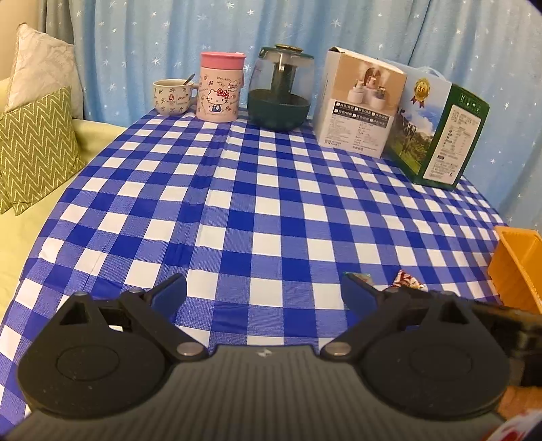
The point at [229, 259] vs the point at [199, 204]: is the first one nearer the camera? Write 1 for yes and 0 for no.
Answer: 1
I want to know how far the point at [70, 294] is from the camera. I need it in metres. Roughly is fine. Answer in a sentence.
Answer: The distance between the lens and the point at [70, 294] is 0.17 meters.
Is the point at [361, 23] or is the point at [324, 309] the farther one from the camera? Answer in a sentence.
Answer: Comparing the point at [361, 23] with the point at [324, 309], the object at greater depth is the point at [361, 23].
camera to the point at [79, 235] distance pls
I need it in metres. Roughly is fine. Answer in a sentence.
Answer: The camera sees the point at [79, 235] at a depth of 0.21 meters.
dist the point at [199, 204] to the point at [361, 23], in metres? Roughly is fine. Answer in a sentence.
Answer: As the crow flies, the point at [199, 204] to the point at [361, 23] is 0.64 meters.
Estimate, in the real 3D scene, the distance from the point at [219, 280] to the point at [324, 309]. I need it in metres. Roughly is fine. Answer in a sentence.
Answer: Going straight from the point at [219, 280] to the point at [324, 309] covers 0.09 meters.
Tell me how far into the scene the point at [219, 280] sits, measured from the camera. I need it in metres. Roughly is fine. Answer in a sentence.
Answer: Looking through the camera, the point at [219, 280] is about 0.21 meters away.
